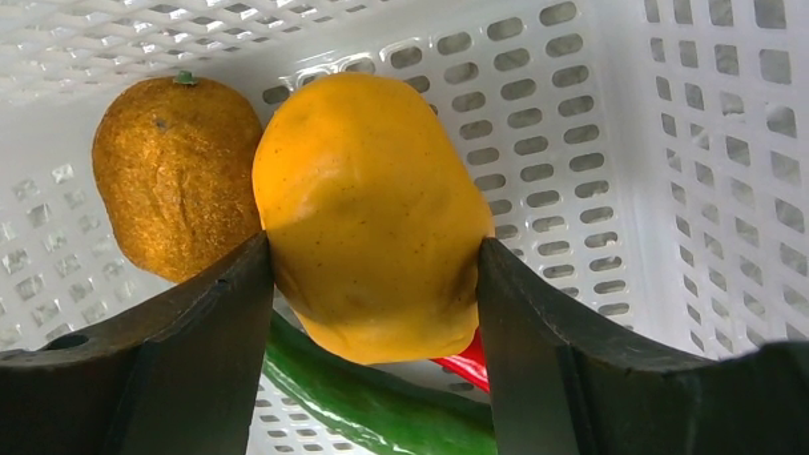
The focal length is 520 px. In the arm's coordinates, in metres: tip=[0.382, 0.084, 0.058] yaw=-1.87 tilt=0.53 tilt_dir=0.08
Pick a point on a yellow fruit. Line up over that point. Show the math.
Yellow fruit: at (371, 213)
Spot straight below the gripper: (374, 248)
Error right in the picture ≈ 0.004 m
Error up in the picture ≈ 0.019 m
Picture right, in the arm's axes = (cos(yaw), sin(yaw)) = (cos(-1.87), sin(-1.87)) = (-0.295, -0.956)
Picture up, in the arm's axes = (-sin(yaw), cos(yaw)) = (0.956, -0.295)
Move = error right × picture right + error up × picture up = 0.004 × (-0.295, -0.956) + 0.019 × (0.956, -0.295) = (0.017, -0.009) m
Goal = tip + move = (0.382, 0.084) + (0.017, -0.009) = (0.399, 0.075) m
Distance to move = √(0.017² + (-0.009)²) = 0.019 m
Lined up before the move (within 0.02 m)? 0.019 < 0.02, so yes
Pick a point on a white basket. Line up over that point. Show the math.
White basket: at (596, 67)
Spot straight below the gripper: (374, 248)
Error right in the picture ≈ 0.058 m
Error up in the picture ≈ 0.046 m
Picture right, in the arm's axes = (cos(yaw), sin(yaw)) = (cos(-1.87), sin(-1.87)) = (-0.295, -0.956)
Picture up, in the arm's axes = (-sin(yaw), cos(yaw)) = (0.956, -0.295)
Move = error right × picture right + error up × picture up = 0.058 × (-0.295, -0.956) + 0.046 × (0.956, -0.295) = (0.027, -0.069) m
Goal = tip + move = (0.382, 0.084) + (0.027, -0.069) = (0.409, 0.015) m
Distance to move = √(0.027² + (-0.069)²) = 0.074 m
Lined up before the move (within 0.02 m)? 0.074 ≥ 0.02, so no
